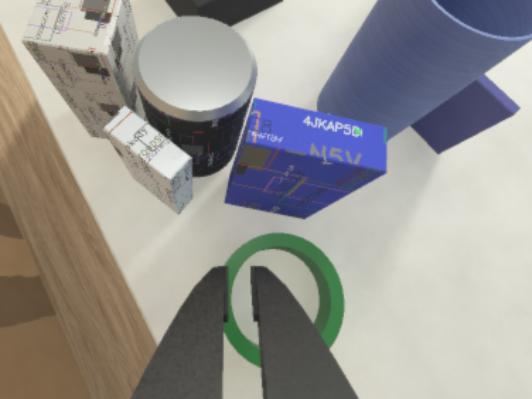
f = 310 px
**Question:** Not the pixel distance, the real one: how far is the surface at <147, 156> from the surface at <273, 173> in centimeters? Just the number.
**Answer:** 7

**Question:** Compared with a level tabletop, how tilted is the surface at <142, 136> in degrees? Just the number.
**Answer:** 0

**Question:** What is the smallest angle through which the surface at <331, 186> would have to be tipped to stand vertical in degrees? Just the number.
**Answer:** 0

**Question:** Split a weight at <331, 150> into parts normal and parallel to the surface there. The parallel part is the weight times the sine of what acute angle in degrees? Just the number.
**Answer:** 1

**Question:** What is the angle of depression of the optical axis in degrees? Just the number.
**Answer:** 71

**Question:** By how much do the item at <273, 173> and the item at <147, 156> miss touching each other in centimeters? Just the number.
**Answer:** 3

